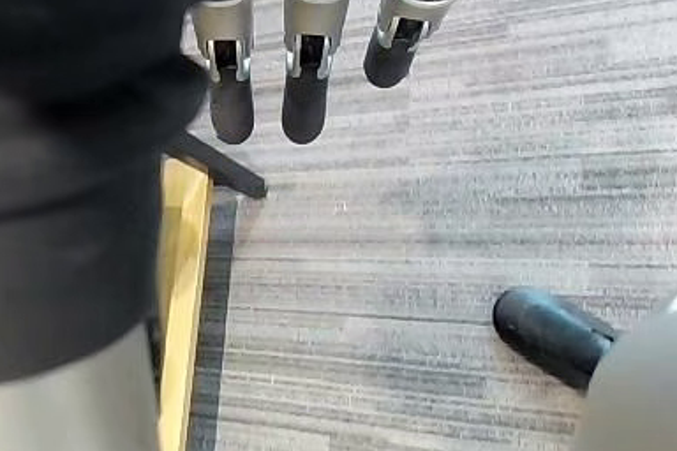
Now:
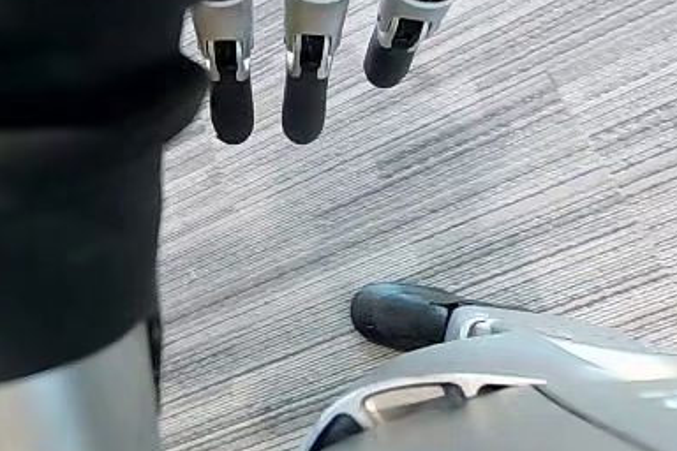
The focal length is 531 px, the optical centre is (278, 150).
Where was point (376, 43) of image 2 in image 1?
on the gripper
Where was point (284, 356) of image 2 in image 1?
[408, 318]
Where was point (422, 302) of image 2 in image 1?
[583, 326]
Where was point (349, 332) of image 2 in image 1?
[485, 323]
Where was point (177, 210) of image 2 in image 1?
[348, 142]
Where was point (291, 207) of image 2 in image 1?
[468, 181]
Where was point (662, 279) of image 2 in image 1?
out of view
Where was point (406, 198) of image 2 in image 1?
[602, 218]
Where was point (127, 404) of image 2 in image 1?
on the gripper
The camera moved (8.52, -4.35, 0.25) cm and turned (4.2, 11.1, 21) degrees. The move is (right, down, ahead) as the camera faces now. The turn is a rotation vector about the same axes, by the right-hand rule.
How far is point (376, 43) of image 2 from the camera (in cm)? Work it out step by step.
Match in image 1: it moves with the camera, so can't triangulate
Estimated depth: about 16.5 cm
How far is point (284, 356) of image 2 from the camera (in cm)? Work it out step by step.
Match in image 1: (408, 318)
Lens distortion: small
Corrected for the turn = (408, 318) rotated by (-4.2, -11.1, -21) degrees = (364, 315)
Parallax in x = 364 - 284 = 80 px
Pixels from centre = 364 - 278 = 86 px
Depth = (focal length * move right - pixels from centre * move ahead) / parallax = (531 * 8.52 - 86 * 0.25) / 80 = (4524.12 - 21.5) / 80 = 4502.62 / 80 = 56.3 cm
